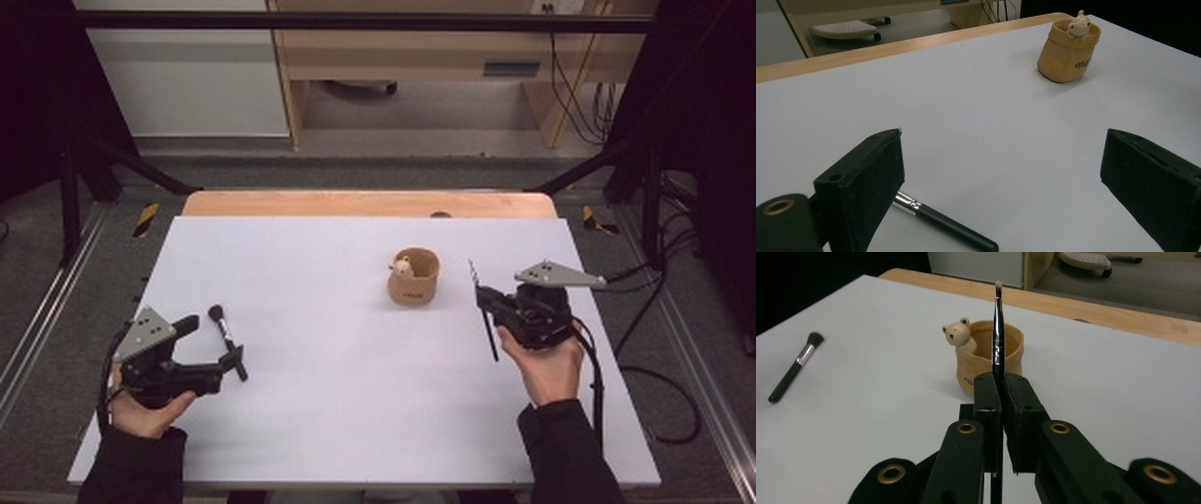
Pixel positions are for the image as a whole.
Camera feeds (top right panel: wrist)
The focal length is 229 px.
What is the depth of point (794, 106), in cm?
29.2
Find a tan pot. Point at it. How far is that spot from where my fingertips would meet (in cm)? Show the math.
Where the fingertips would meet: pixel (998, 141), depth ≈ 11.4 cm
Tan pot: pixel (1069, 51), depth ≈ 33.4 cm
Ahead = object depth - fingertip depth = 33.4 - 11.4 = 22.0 cm
Right of the fingertips ≈ 12.4 cm
Down from the fingertips ≈ -11.7 cm
Total distance = sqrt(ahead^2 + right^2 + down^2) = sqrt(22.0^2 + 12.4^2 + (-11.7)^2) = 27.8 cm
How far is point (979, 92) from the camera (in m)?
0.34
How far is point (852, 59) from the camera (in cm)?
42.3
